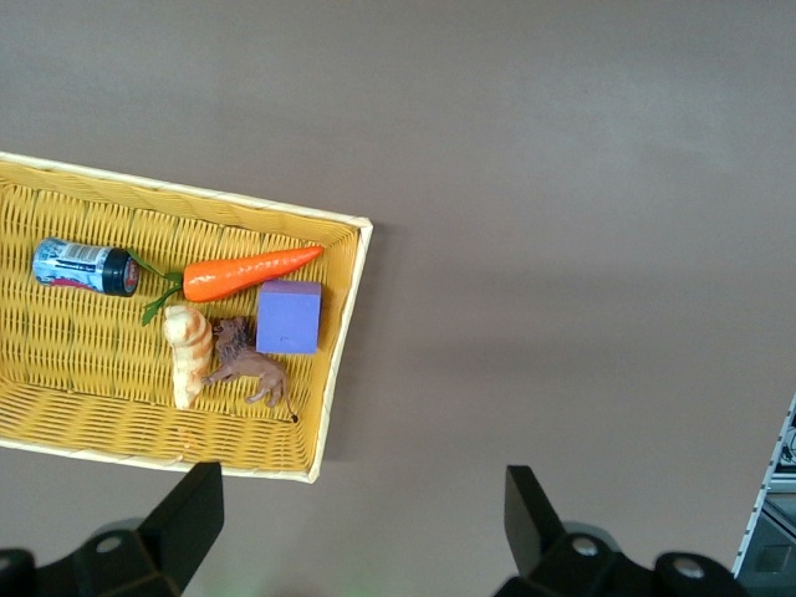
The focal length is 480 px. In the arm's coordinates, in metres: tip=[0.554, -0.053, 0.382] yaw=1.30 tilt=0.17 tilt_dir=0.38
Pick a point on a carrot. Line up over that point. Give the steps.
Carrot: at (205, 280)
Spot straight below the gripper: (353, 281)
Offset right in the picture ≈ -0.147 m
Offset up in the picture ≈ 0.001 m
Picture right, in the arm's axes = (cos(yaw), sin(yaw)) = (cos(1.30), sin(1.30)) = (0.267, 0.964)
Picture up, in the arm's axes = (-sin(yaw), cos(yaw)) = (-0.964, 0.267)
Move = offset right × picture right + offset up × picture up = -0.147 × (0.267, 0.964) + 0.001 × (-0.964, 0.267) = (-0.040, -0.141) m
Goal = tip + move = (0.554, -0.053) + (-0.040, -0.141) = (0.514, -0.194) m
Length of the move = √((-0.040)² + (-0.141)²) = 0.147 m
Lined up before the move (within 0.02 m)? 0.147 ≥ 0.02, so no
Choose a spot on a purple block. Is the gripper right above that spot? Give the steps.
Purple block: at (289, 310)
Spot straight below the gripper: (353, 281)
Offset right in the picture ≈ -0.063 m
Offset up in the picture ≈ -0.027 m
Picture right, in the arm's axes = (cos(yaw), sin(yaw)) = (cos(1.30), sin(1.30)) = (0.267, 0.964)
Picture up, in the arm's axes = (-sin(yaw), cos(yaw)) = (-0.964, 0.267)
Move = offset right × picture right + offset up × picture up = -0.063 × (0.267, 0.964) + (-0.027) × (-0.964, 0.267) = (0.009, -0.068) m
Goal = tip + move = (0.554, -0.053) + (0.009, -0.068) = (0.563, -0.121) m
Length of the move = √(0.009² + (-0.068)²) = 0.069 m
Lined up (within 0.02 m)? 0.069 ≥ 0.02, so no
